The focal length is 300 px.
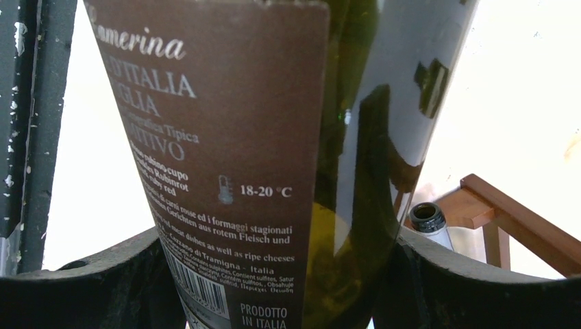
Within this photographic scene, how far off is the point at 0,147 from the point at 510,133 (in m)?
0.406

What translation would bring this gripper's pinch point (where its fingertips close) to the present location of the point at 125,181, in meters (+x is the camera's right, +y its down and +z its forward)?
(-0.117, -0.010, 0.066)

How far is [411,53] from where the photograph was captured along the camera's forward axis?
0.161 feet

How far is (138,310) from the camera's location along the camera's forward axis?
0.077 metres

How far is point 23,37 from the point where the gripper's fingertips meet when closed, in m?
0.171

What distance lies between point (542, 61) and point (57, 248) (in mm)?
425

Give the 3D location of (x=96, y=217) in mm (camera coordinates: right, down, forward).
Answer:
(-146, 38, 221)

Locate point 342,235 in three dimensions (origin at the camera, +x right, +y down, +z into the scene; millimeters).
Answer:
(10, 14, 60)

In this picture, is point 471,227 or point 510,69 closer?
point 510,69

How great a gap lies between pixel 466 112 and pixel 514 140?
0.077 meters

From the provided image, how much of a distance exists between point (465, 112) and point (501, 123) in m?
0.047

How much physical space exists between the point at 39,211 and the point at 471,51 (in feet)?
1.148

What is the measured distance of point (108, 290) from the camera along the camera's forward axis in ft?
0.208

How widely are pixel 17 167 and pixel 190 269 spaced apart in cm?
20.3

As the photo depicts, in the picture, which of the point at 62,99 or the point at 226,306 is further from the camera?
the point at 62,99

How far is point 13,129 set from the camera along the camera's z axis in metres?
0.180

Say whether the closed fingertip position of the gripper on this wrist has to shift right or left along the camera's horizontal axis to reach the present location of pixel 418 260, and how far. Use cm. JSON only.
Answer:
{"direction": "right", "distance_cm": 3.9}

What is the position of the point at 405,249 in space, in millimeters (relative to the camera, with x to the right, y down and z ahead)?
(34, 25, 89)

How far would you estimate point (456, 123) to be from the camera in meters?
0.263

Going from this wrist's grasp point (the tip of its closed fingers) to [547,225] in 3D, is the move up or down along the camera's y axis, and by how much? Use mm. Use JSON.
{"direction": "down", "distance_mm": 26}

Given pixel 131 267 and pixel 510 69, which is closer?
pixel 131 267

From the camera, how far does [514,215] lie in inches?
9.69

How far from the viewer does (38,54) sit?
169mm

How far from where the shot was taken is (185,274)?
70mm

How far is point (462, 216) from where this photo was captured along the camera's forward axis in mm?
274

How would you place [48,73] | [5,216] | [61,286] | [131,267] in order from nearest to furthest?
[61,286] < [131,267] < [48,73] < [5,216]

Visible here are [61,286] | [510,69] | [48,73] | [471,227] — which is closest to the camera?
[61,286]
